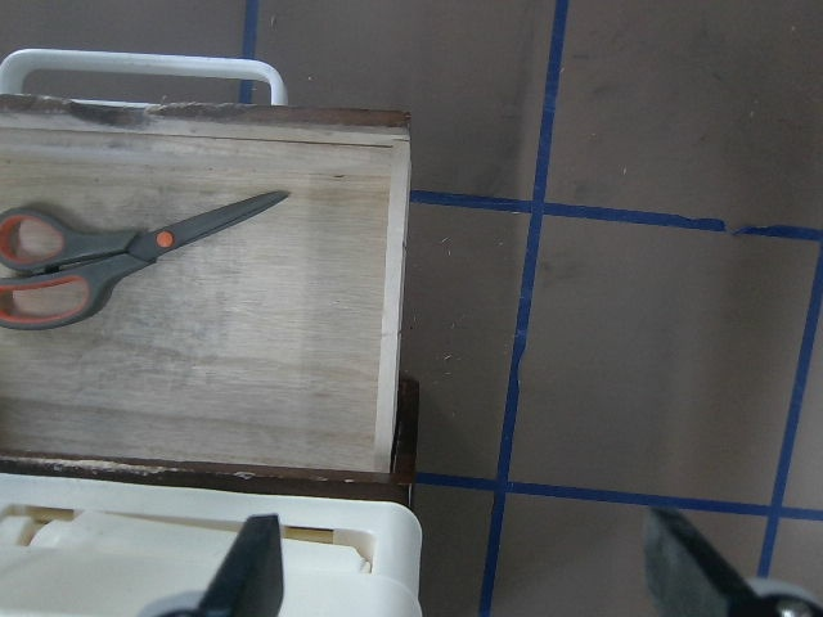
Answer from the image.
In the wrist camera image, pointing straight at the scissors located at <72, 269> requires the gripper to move up.
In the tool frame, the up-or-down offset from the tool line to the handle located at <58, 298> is 4.2 cm up.
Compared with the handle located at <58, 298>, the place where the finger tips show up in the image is lower.
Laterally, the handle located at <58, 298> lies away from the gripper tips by 24.0 cm left.
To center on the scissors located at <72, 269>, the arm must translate left.
